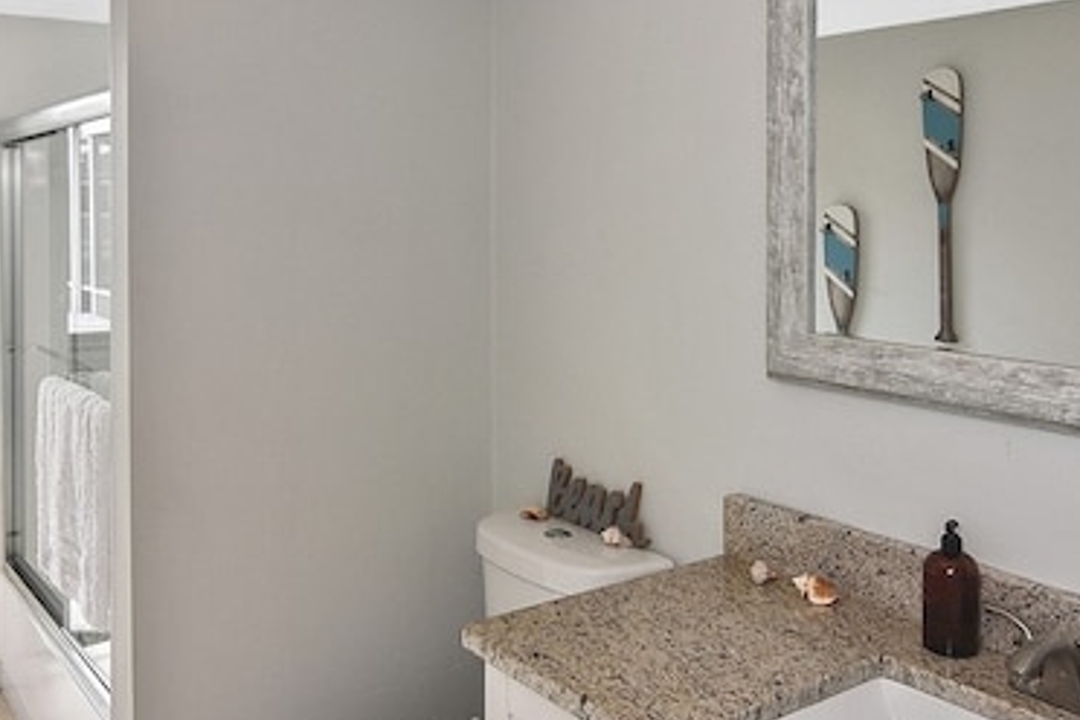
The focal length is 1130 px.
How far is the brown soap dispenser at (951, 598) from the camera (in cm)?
160.1
